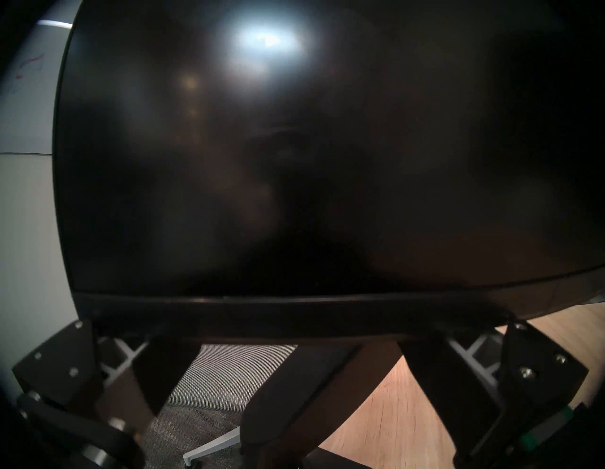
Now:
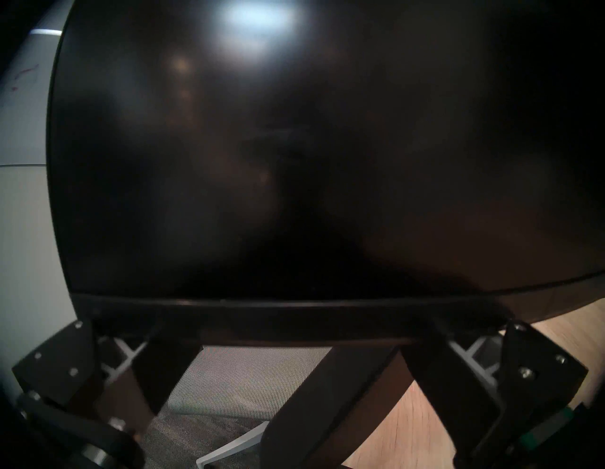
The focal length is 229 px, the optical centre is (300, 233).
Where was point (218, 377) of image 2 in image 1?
[208, 370]
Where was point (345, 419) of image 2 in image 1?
[324, 391]
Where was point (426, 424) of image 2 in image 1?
[411, 415]
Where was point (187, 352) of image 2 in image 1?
on the gripper
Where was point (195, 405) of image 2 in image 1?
[183, 397]
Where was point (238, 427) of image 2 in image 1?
[226, 423]
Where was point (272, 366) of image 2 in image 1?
[262, 361]
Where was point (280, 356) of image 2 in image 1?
[270, 351]
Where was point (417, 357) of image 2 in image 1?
on the gripper
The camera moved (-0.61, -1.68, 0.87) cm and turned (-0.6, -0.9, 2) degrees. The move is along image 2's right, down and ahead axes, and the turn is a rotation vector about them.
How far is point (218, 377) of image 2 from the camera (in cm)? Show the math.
Match in image 1: (208, 370)
Lens distortion: too large to triangulate
Depth by eye ≈ 61.6 cm
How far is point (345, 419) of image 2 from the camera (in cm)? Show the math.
Match in image 1: (324, 391)
Lens distortion: too large to triangulate
Depth by eye ≈ 12.0 cm
